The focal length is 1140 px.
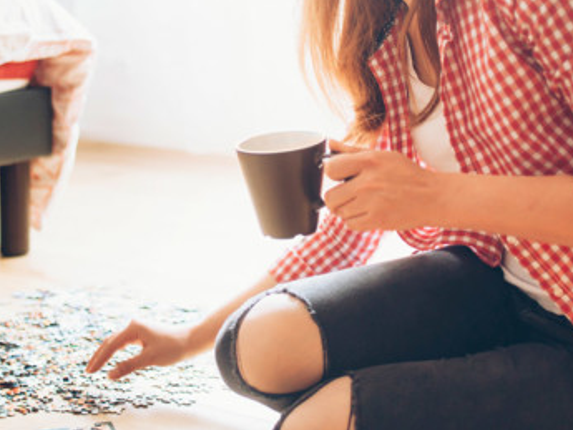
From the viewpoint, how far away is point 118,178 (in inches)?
134

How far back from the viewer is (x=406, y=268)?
1.46 meters

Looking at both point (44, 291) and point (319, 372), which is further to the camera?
point (44, 291)

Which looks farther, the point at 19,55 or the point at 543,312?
the point at 19,55

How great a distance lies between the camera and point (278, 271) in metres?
1.60

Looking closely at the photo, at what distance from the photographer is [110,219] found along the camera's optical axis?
2.83 metres

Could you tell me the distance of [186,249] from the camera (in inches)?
101

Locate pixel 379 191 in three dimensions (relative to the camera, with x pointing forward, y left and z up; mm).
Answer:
(1202, -98, 25)

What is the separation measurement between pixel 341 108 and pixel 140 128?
2501 millimetres

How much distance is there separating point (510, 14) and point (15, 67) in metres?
1.41

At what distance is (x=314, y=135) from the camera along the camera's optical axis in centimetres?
134

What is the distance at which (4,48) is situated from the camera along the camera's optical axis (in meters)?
2.25

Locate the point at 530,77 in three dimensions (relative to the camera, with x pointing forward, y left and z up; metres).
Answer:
(1.22, -0.26, 0.15)

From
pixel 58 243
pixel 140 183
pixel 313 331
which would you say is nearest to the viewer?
pixel 313 331

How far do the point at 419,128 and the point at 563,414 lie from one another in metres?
0.42

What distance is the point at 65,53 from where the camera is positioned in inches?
94.0

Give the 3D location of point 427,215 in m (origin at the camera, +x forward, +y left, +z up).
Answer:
(1.21, -0.15, 0.00)

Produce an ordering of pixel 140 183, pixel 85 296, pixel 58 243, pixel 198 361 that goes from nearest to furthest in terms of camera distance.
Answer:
pixel 198 361, pixel 85 296, pixel 58 243, pixel 140 183

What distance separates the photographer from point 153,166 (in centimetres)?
360

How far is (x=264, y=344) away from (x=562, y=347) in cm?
35

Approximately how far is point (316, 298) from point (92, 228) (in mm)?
1430

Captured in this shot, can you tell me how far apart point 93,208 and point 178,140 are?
0.98m
